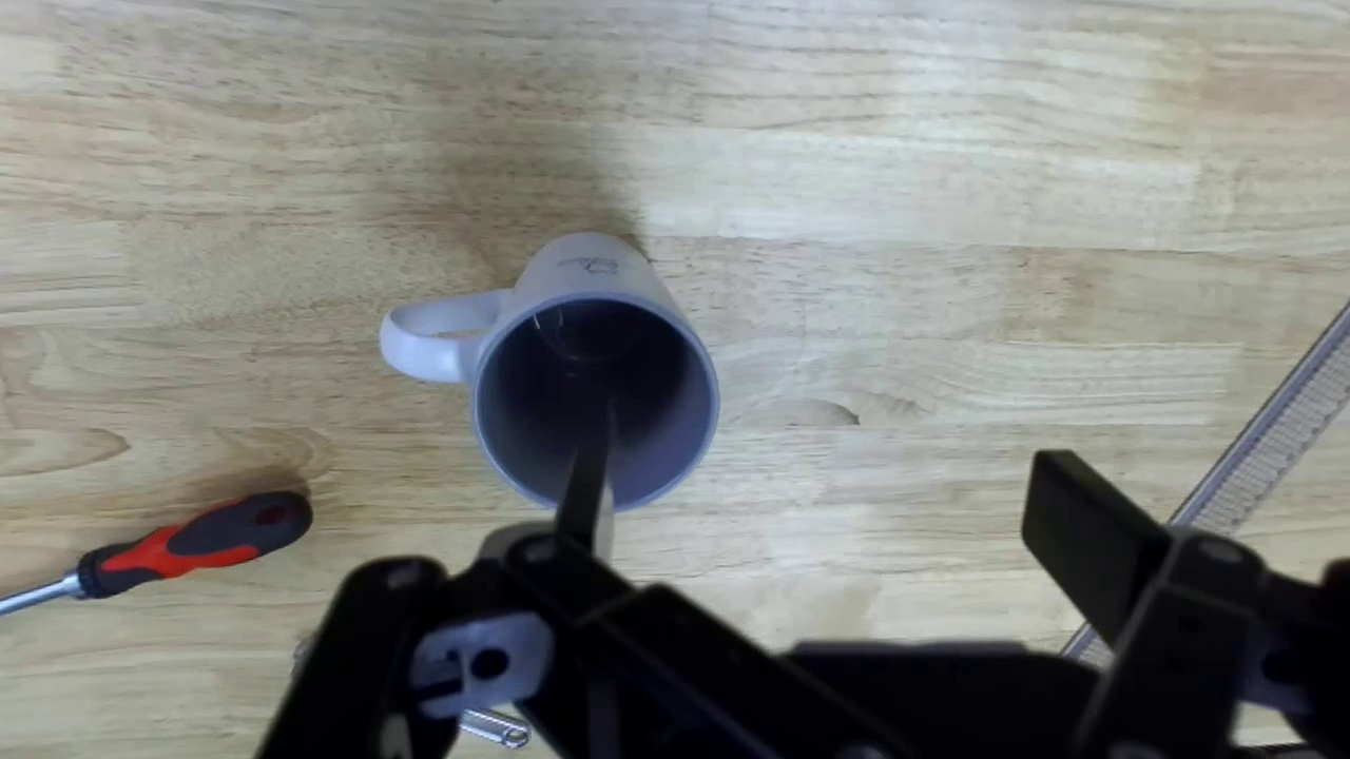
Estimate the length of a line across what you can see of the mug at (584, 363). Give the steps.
Physical size ≈ 8.1 cm
Endpoints: (477, 436), (676, 303)
Size in the image = √((676 - 477)² + (436 - 303)²) = 239 px
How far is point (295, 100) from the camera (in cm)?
33.0
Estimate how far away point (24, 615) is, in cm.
41.2
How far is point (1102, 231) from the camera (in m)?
0.399
